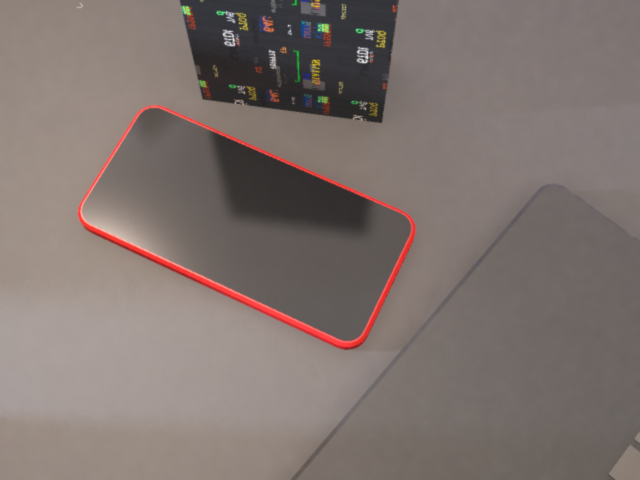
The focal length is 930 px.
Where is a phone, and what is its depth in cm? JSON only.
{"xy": [249, 225], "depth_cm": 42.8}
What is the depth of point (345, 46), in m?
0.399
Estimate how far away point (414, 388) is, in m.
0.397
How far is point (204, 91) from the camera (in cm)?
45.3
